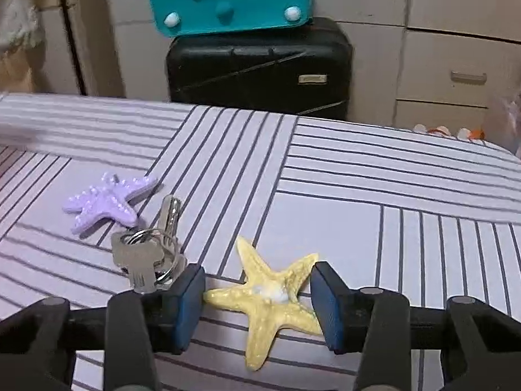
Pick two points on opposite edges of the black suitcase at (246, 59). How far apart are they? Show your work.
Actual span ≈ 34.4 cm
Endpoints: (169, 51), (350, 70)
Span in pixels = √((350 − 169)² + (70 − 51)²) = 182 px
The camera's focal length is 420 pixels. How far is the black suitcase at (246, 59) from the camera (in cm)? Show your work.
Distance = focal length × actual span ÷ span in pixels = 420 × 34.4 ÷ 182 = 79.4 cm
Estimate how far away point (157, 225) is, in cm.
19.6
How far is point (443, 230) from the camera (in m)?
0.191
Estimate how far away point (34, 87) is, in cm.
107.1
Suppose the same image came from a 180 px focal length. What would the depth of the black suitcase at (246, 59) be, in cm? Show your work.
Distance = focal length × actual span ÷ span in pixels = 180 × 34.4 ÷ 182 = 34.0 cm
